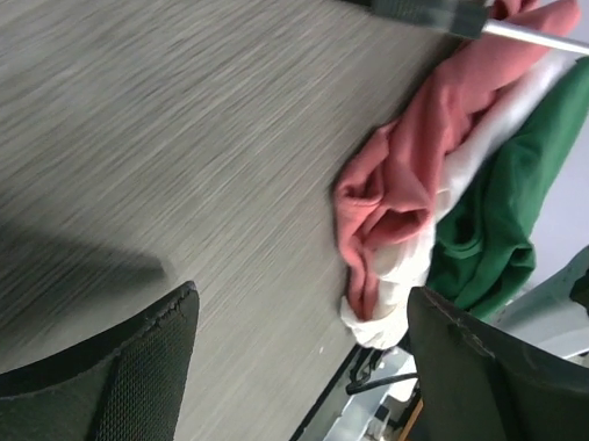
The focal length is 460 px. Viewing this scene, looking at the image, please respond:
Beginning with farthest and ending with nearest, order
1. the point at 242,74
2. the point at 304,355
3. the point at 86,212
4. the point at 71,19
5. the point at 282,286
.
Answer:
the point at 304,355 > the point at 282,286 > the point at 242,74 > the point at 86,212 > the point at 71,19

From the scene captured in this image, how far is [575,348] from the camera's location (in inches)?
12.24

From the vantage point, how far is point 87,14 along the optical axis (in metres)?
0.091

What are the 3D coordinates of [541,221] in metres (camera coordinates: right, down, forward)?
(0.399, 0.001, 0.714)

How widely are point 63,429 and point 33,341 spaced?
59 millimetres

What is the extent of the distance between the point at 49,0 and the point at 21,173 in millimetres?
34

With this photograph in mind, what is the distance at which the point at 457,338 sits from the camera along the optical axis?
0.096 metres

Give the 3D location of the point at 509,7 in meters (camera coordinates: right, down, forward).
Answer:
(0.145, -0.144, 0.301)

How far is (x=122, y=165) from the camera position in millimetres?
115

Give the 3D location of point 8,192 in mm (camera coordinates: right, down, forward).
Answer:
(-58, -6, 94)

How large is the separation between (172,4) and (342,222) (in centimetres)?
15.7

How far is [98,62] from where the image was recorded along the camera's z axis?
0.097 metres

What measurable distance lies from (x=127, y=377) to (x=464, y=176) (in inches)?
8.76

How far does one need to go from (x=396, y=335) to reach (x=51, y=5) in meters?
0.358

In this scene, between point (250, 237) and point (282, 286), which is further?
point (282, 286)

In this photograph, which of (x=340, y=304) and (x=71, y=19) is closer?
(x=71, y=19)

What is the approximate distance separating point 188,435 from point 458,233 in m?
0.182

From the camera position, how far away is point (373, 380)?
0.543 m

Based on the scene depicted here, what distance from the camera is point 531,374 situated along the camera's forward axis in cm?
6.8

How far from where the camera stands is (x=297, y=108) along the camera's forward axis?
0.169m

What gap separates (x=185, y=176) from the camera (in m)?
0.135

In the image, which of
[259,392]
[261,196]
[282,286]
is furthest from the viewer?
[259,392]

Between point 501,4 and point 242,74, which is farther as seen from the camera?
point 501,4
